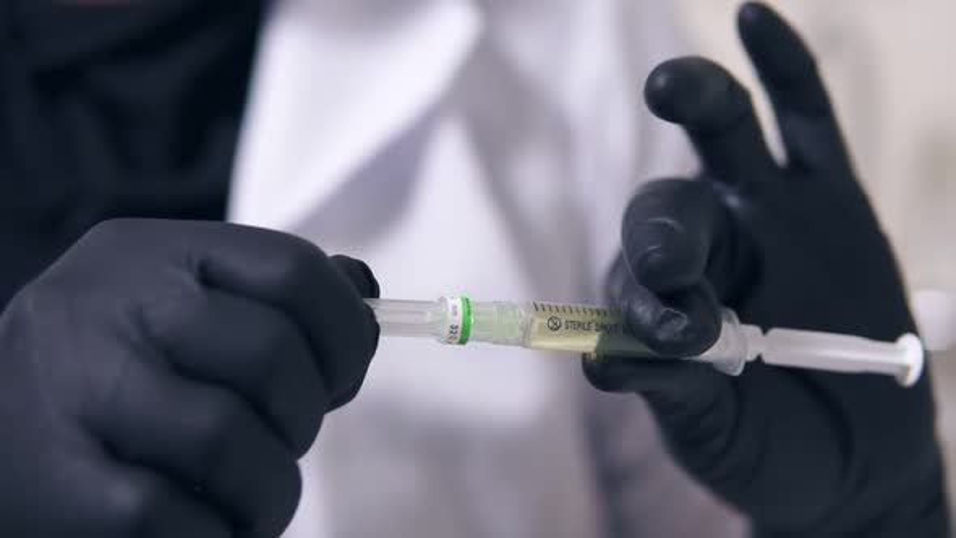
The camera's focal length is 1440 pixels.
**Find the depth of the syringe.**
about 324 mm

